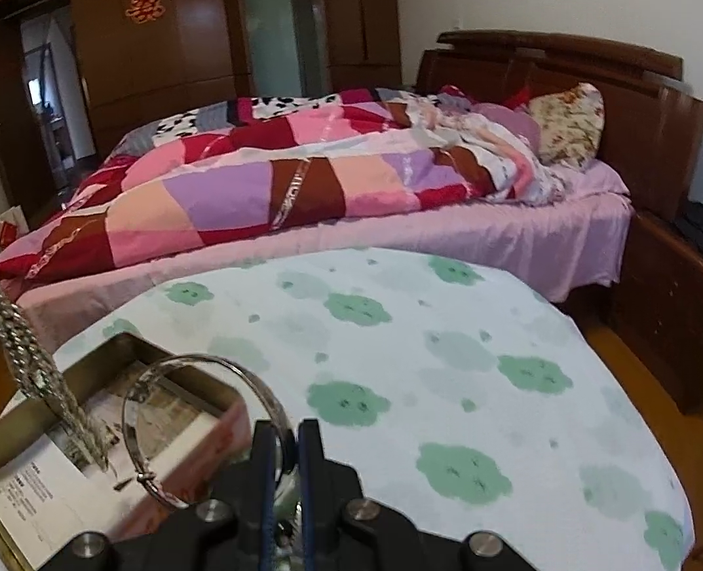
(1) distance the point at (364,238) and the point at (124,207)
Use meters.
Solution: approximately 0.583 m
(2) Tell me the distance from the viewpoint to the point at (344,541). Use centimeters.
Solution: approximately 7.0 cm
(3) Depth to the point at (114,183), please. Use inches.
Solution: approximately 44.1 in
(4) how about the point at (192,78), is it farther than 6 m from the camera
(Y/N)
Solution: N
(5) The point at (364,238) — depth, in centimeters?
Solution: approximately 94.4 cm
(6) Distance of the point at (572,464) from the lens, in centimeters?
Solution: approximately 24.5 cm
